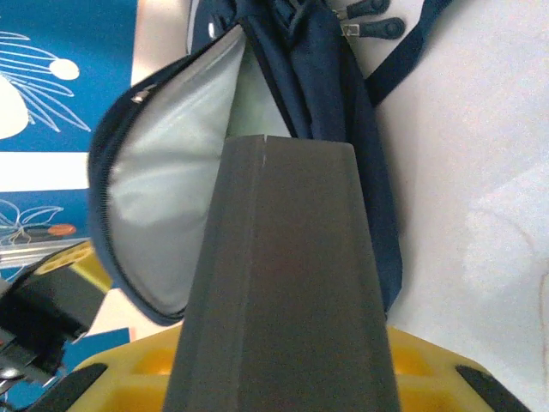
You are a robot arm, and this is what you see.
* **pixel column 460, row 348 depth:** 8.1 inches
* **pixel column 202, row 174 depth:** 11.5 inches
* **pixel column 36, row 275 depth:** 10.1 inches
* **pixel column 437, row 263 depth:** 8.5 inches
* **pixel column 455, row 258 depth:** 8.1 inches
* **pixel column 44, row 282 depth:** 9.8 inches
